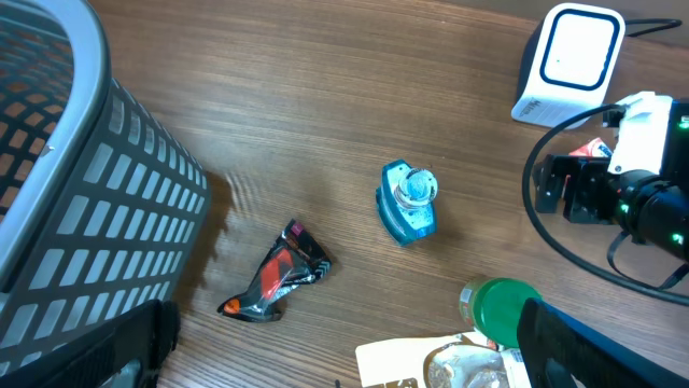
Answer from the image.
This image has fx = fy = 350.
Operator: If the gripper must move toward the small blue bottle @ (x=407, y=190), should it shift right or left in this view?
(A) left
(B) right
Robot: (B)
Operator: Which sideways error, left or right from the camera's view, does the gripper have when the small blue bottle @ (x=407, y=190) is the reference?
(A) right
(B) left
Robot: (B)
